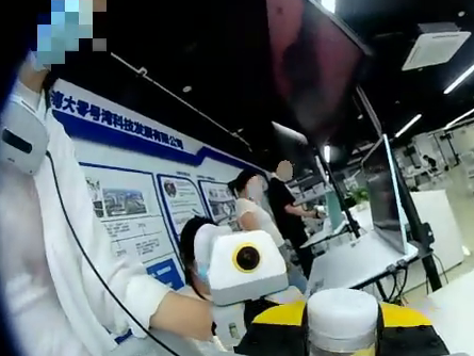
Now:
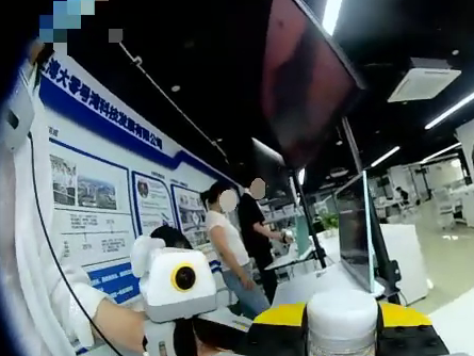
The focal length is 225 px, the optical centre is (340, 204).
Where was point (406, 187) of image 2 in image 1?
[432, 154]
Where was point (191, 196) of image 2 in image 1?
[219, 188]
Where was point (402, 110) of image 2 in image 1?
[418, 77]
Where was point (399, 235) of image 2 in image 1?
[431, 200]
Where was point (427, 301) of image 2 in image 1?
[463, 266]
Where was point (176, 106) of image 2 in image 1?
[190, 105]
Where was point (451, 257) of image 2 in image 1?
out of view
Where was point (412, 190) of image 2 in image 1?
[439, 156]
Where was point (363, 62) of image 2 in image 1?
[372, 34]
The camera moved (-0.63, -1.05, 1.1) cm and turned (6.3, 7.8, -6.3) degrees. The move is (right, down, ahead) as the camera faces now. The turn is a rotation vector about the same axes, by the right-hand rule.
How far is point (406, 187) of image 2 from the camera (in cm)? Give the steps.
Same point in image 1: (432, 154)
Lens distortion: too large to triangulate
Depth ≈ 556.9 cm
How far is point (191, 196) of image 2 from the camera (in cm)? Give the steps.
Same point in image 1: (219, 188)
Lens distortion: too large to triangulate
Depth ≈ 259.4 cm
